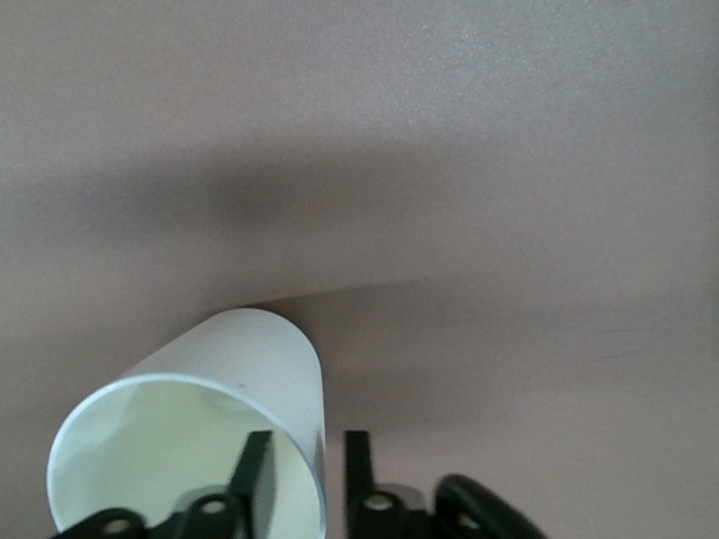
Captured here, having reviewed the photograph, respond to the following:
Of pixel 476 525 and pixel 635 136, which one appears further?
pixel 635 136

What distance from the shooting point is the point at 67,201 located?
0.664ft

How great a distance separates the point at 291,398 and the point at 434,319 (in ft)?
0.260

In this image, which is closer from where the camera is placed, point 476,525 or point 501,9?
point 476,525

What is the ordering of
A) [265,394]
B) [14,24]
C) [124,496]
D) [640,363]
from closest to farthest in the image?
[265,394] → [124,496] → [14,24] → [640,363]

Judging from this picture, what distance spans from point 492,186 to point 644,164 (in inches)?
2.10

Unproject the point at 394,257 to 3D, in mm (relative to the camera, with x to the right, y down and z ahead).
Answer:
(13, -5, 204)

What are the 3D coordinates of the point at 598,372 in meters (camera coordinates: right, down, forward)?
(0.093, 0.040, 0.213)

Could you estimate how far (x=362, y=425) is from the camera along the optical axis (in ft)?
0.730

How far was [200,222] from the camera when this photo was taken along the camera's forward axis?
7.99 inches

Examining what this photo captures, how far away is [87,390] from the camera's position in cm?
22.3

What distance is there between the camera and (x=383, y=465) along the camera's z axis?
0.746ft

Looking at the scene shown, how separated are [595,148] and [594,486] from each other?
0.137 metres

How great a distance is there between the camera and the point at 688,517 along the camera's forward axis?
9.01 inches

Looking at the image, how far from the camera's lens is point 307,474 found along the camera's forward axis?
0.166m

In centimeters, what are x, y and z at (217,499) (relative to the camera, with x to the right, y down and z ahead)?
(-3.2, 5.2, 12.1)

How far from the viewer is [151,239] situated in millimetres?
205

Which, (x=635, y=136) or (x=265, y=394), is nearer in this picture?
(x=265, y=394)

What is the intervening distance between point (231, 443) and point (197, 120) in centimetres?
12.3

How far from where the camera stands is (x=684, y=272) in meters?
0.202

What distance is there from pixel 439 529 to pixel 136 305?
0.491 ft

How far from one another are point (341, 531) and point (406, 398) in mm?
71

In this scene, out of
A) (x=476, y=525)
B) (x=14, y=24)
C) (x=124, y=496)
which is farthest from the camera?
(x=14, y=24)
